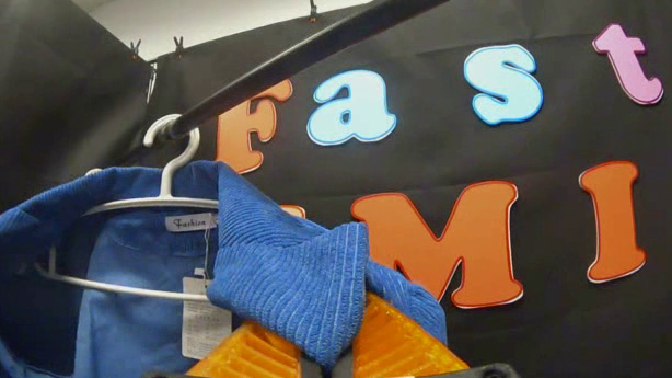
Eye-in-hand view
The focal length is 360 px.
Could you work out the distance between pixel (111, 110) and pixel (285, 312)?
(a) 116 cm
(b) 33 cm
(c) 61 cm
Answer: (a) 116 cm
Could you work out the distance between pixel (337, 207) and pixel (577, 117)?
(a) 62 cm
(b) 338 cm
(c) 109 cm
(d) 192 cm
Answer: (a) 62 cm
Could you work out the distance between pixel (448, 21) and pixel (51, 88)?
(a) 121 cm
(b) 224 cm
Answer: (a) 121 cm
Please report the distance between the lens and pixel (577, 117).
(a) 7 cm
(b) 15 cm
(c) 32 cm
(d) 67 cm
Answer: (d) 67 cm
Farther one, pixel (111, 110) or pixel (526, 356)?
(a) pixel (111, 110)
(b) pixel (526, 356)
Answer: (a) pixel (111, 110)
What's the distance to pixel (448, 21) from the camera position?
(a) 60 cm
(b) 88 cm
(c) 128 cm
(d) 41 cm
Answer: (b) 88 cm
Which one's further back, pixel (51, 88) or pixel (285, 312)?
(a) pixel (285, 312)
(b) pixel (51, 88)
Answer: (b) pixel (51, 88)
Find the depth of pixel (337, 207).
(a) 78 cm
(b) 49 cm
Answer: (a) 78 cm
